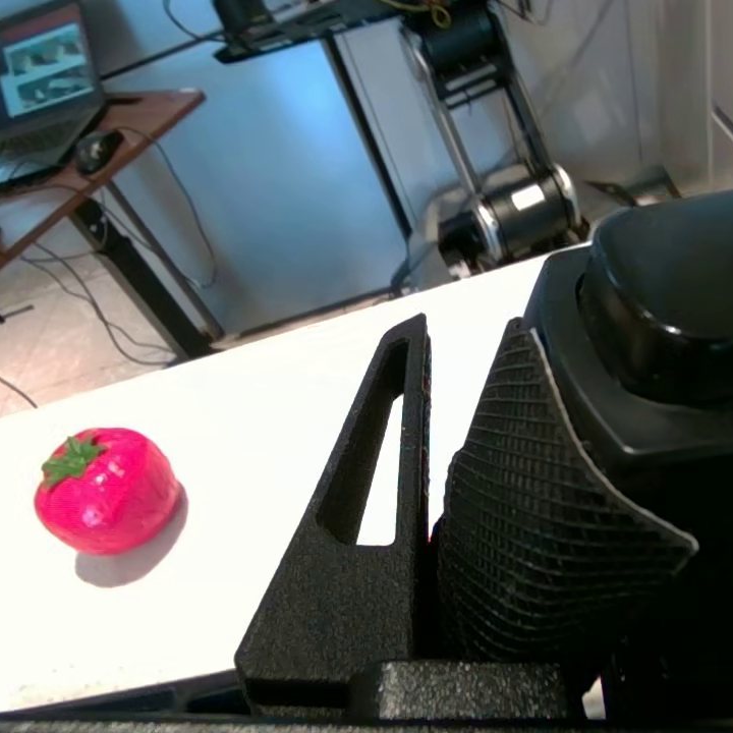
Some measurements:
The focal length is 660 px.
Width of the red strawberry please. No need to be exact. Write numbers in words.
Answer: Eighty-one millimetres
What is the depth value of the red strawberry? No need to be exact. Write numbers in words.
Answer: Three hundred seventy-four millimetres
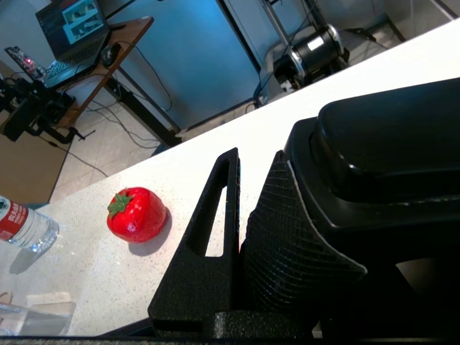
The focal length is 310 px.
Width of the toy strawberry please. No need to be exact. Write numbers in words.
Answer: Eighty millimetres
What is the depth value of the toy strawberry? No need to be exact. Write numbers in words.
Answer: Four hundred millimetres
